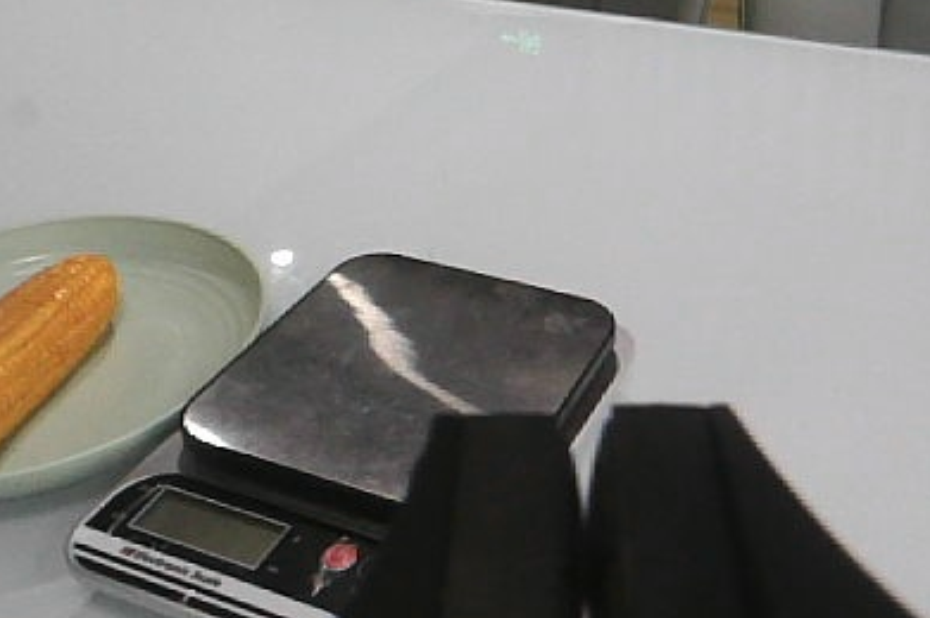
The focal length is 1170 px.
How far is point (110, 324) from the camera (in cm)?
54.9
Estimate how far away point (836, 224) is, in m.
0.643
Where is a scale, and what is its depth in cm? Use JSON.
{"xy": [243, 528], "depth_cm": 41.0}
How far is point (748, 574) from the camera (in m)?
0.086
